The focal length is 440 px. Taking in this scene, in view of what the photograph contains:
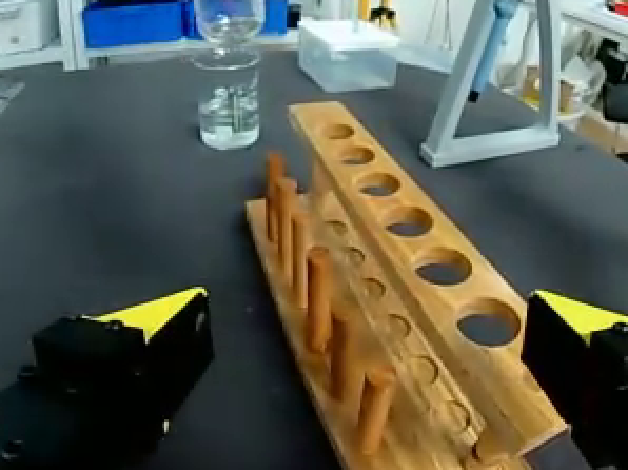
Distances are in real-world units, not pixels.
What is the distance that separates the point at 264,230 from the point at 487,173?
21.5cm

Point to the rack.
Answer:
(397,302)

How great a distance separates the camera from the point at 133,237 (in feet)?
0.998

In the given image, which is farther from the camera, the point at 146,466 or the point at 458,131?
the point at 458,131

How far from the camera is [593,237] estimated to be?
0.298 m

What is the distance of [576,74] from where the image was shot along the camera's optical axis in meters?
2.371

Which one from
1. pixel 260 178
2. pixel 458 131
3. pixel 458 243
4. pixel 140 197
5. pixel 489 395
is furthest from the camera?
pixel 458 131

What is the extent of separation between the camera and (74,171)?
0.371 meters

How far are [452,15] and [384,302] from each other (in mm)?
2691

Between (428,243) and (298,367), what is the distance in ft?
0.329

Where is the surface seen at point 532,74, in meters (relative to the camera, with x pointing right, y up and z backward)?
(1.122, 0.797, -1.982)

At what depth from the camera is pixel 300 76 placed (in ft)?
1.908

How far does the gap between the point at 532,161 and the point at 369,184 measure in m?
0.264

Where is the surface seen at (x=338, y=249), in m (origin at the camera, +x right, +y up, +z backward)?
(0.015, -0.009, -0.277)

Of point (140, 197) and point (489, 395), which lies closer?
point (489, 395)

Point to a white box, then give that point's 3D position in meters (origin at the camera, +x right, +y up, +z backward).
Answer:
(348, 49), at (0.040, 0.224, -0.505)

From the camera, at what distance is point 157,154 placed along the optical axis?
1.308 feet

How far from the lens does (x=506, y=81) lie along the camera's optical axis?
2704 mm

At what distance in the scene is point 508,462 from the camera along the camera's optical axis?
159 millimetres

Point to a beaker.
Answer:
(228, 98)
